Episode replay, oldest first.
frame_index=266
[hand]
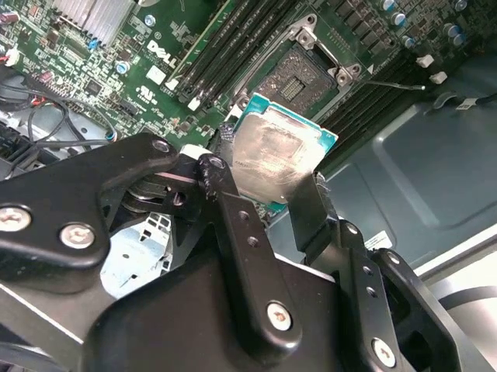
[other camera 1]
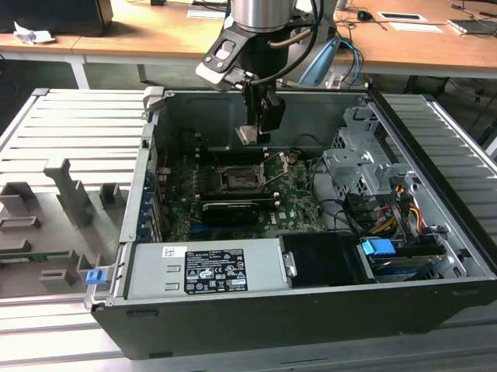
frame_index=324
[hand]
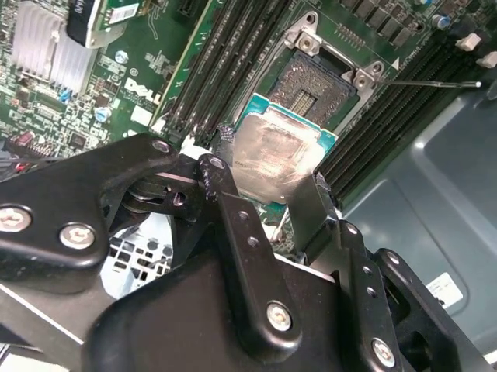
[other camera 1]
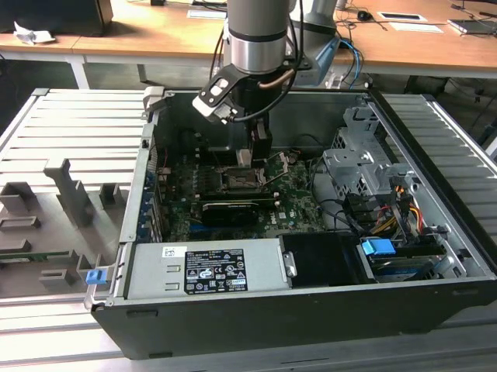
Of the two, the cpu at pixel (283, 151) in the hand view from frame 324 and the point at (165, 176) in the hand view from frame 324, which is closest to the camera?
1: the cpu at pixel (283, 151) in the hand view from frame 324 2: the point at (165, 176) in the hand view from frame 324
2

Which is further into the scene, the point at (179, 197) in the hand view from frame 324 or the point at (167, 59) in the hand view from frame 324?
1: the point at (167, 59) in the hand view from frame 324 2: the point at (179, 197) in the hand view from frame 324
1

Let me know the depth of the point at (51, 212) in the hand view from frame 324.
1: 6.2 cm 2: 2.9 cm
1

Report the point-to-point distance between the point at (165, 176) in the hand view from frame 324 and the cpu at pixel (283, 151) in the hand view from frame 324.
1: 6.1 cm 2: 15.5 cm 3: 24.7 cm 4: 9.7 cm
1

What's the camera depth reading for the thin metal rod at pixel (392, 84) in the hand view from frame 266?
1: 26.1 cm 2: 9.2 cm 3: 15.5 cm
1

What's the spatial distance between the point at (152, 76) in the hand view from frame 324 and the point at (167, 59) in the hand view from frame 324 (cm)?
1.6 cm

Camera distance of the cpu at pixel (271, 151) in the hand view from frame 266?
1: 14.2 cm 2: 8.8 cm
1

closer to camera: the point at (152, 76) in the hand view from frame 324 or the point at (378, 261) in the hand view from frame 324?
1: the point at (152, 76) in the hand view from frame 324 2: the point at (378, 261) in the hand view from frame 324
2

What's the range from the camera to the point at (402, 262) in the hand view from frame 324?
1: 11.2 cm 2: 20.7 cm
1

